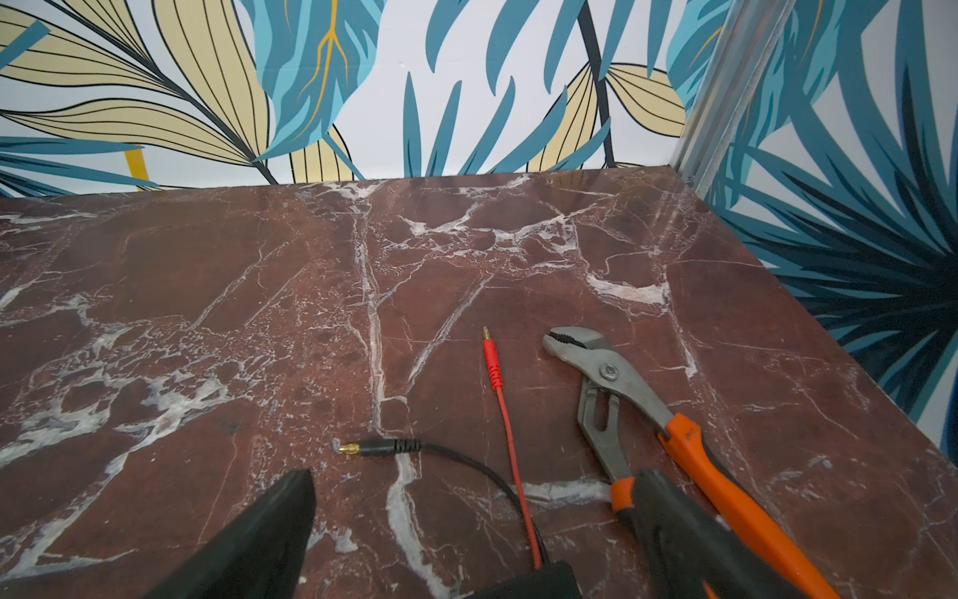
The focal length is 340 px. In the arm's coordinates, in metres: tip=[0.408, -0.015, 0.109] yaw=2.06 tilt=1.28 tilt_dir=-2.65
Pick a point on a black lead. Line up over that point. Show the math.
Black lead: pixel (382, 448)
Spot straight below the gripper: (473, 565)
Offset right in the image ~ -0.051 m
Offset up in the image ~ 0.049 m
Image right, in the arm's axes = (cos(yaw), sin(yaw)) = (cos(2.06), sin(2.06)) = (-0.470, 0.883)
Image up, in the arm's axes = (-sin(yaw), cos(yaw)) = (-0.883, -0.470)
Move = offset right * image right + offset up * image up = -0.051 * (-0.470, 0.883) + 0.049 * (-0.883, -0.470) = (-0.019, -0.068) m
New position = tip + move = (0.408, -0.015) + (-0.019, -0.068) = (0.389, -0.083) m
Distance to move = sqrt((-0.019)**2 + (-0.068)**2) = 0.071 m
Lined up already (within 0.02 m)? 0.071 >= 0.02, so no
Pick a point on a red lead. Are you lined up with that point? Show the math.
Red lead: pixel (492, 363)
Spot straight below the gripper: (473, 565)
Offset right in the image ~ 0.013 m
Offset up in the image ~ 0.101 m
Image right, in the arm's axes = (cos(yaw), sin(yaw)) = (cos(2.06), sin(2.06)) = (-0.470, 0.883)
Image up, in the arm's axes = (-sin(yaw), cos(yaw)) = (-0.883, -0.470)
Move = offset right * image right + offset up * image up = 0.013 * (-0.470, 0.883) + 0.101 * (-0.883, -0.470) = (-0.095, -0.036) m
New position = tip + move = (0.408, -0.015) + (-0.095, -0.036) = (0.313, -0.051) m
Distance to move = sqrt((-0.095)**2 + (-0.036)**2) = 0.102 m
Lined up (within 0.02 m)? 0.102 >= 0.02, so no
